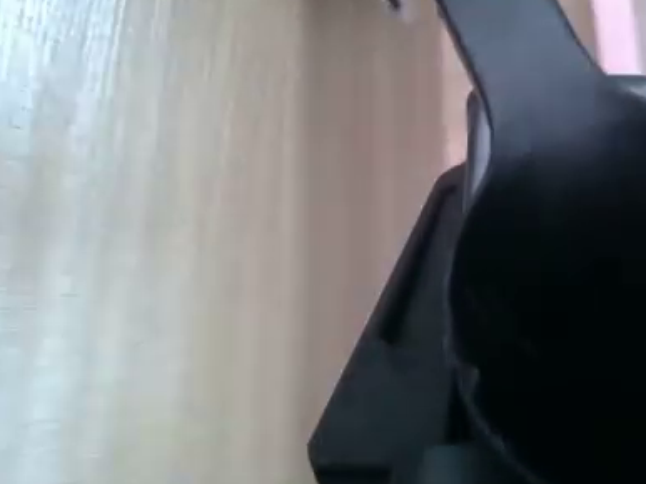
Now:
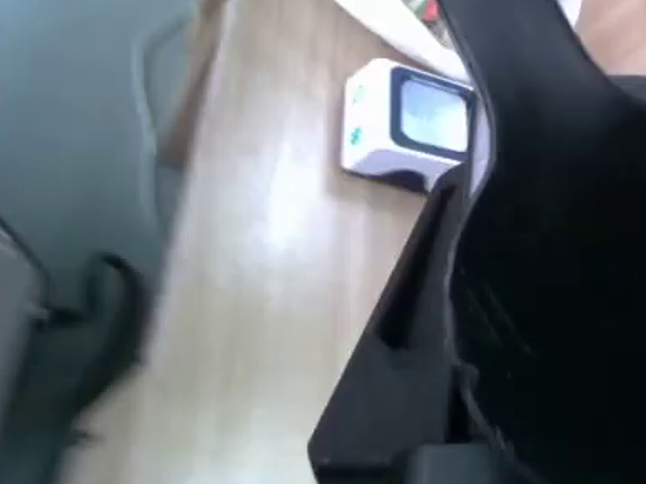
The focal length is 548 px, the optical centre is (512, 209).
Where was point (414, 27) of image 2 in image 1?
out of view
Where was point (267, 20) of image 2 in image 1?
out of view
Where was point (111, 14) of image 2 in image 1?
out of view
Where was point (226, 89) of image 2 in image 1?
out of view
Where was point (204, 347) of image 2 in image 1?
out of view
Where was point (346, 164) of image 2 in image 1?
out of view
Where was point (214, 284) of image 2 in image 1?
out of view
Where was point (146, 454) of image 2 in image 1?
out of view
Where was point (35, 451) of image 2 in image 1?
out of view
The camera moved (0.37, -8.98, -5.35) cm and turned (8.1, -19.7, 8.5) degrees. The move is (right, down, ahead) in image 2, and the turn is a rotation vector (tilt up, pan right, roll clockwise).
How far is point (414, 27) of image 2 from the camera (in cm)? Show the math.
Match in image 1: out of view, so can't triangulate
Depth ≈ 49.5 cm
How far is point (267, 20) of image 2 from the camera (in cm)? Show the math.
Match in image 1: out of view, so can't triangulate
Depth ≈ 47.9 cm
